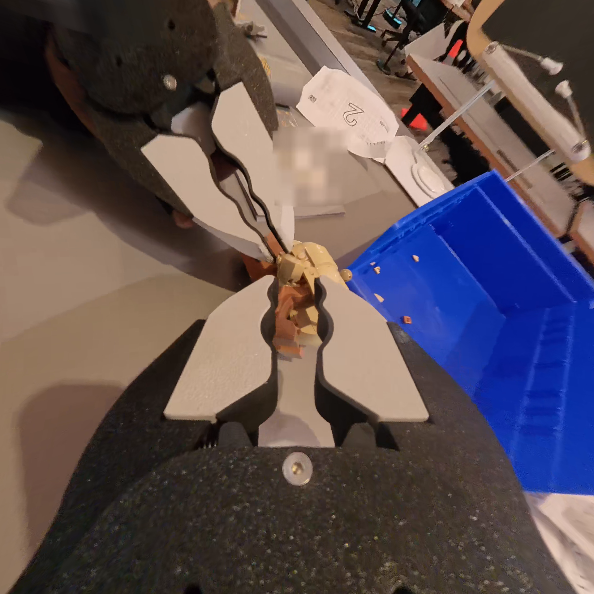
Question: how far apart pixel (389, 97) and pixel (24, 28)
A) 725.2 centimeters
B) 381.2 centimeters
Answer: B)

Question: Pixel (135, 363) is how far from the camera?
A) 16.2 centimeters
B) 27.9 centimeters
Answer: A)

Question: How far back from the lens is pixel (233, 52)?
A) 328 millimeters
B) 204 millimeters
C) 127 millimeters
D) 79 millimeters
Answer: C)

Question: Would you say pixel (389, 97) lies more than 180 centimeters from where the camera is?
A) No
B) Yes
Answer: B)

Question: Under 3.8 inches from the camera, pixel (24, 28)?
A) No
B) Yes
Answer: A)

